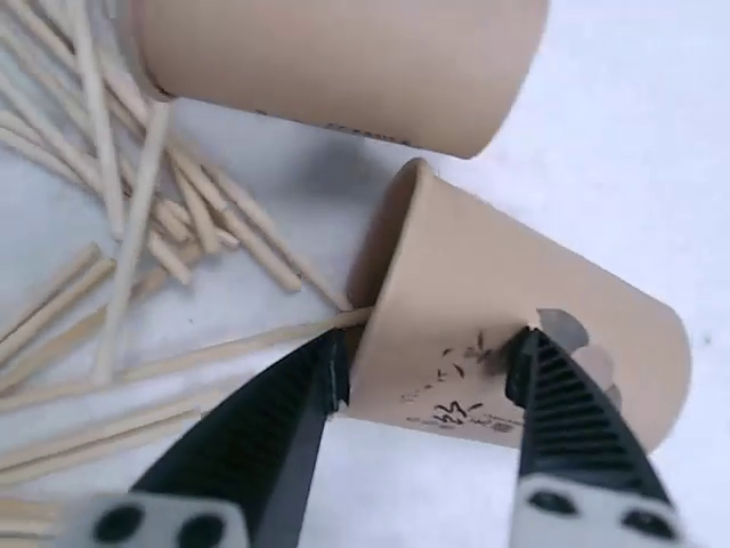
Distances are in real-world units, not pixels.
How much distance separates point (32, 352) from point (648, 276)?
0.709ft

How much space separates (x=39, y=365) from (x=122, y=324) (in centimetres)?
3.6

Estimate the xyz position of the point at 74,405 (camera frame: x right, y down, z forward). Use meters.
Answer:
(-0.112, 0.049, 0.191)

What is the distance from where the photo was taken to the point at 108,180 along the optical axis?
166 mm

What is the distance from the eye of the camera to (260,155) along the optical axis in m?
0.166

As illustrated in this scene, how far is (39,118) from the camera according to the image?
16.3cm

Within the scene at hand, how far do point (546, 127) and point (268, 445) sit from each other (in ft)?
0.408

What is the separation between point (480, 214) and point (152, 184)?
0.104 metres

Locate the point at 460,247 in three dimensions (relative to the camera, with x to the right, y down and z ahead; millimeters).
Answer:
(22, -7, 136)

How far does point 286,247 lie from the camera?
172 mm

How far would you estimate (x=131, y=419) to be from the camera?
190 mm

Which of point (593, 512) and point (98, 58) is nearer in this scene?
point (593, 512)

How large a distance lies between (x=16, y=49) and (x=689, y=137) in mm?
208

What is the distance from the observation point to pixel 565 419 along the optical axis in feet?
0.314

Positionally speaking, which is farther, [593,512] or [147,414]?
[147,414]

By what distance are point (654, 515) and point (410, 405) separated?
0.273 ft

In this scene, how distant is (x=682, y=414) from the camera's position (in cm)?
18.7

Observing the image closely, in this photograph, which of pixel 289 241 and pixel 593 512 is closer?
pixel 593 512

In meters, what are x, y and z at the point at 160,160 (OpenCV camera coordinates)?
(-0.070, -0.037, 0.168)

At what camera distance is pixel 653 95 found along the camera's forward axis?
0.155 meters

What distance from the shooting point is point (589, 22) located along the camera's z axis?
0.151 metres
